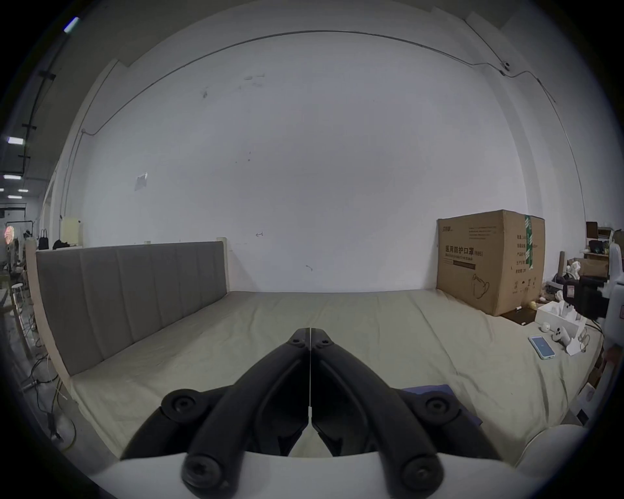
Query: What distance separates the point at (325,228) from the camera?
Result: 118.6 cm.
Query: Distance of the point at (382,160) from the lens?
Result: 113.0 cm.
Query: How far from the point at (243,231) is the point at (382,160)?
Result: 108.8 cm.
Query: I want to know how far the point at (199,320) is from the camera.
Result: 70.5 cm.
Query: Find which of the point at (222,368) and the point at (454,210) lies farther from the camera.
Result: The point at (454,210).
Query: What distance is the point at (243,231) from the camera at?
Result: 122.1 cm.
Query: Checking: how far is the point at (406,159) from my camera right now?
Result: 111.6 cm.
